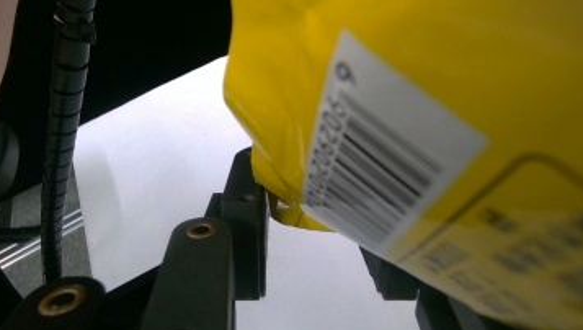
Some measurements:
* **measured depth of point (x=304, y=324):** 20.4 cm.
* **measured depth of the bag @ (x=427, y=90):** 4.4 cm.
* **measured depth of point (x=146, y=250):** 25.5 cm.
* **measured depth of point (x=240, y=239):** 8.3 cm.
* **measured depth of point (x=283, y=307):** 21.2 cm.
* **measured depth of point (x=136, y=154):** 32.3 cm.
